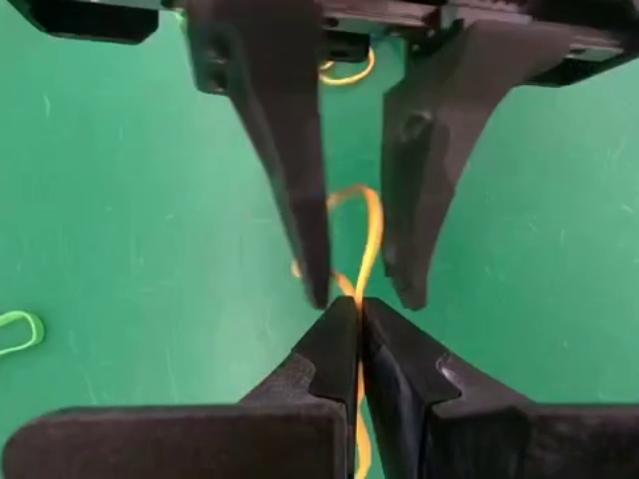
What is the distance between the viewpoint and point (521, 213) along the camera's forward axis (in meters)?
0.23

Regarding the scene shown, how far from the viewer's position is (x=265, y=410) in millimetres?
35

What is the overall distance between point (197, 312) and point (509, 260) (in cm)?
16.9

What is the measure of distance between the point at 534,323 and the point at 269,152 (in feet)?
0.58

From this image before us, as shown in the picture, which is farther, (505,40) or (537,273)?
(537,273)

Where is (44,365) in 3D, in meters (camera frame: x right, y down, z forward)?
(-0.149, 0.068, 0.230)

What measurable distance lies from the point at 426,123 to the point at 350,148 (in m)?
0.14

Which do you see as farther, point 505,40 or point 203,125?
point 203,125

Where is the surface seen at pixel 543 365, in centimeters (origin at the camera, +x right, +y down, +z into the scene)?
(11.0, 6.2, 21.0)

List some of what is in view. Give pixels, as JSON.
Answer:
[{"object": "thin yellow rubber band", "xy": [357, 232]}]

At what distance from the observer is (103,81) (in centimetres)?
28.7

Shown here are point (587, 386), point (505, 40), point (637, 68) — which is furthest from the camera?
point (637, 68)

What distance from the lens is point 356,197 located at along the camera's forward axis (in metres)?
0.24

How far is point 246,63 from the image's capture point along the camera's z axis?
3.79 inches

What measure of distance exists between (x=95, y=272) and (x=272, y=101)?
7.57 inches

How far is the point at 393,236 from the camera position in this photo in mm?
131

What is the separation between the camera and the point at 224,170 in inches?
10.16

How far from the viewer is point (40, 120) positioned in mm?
281
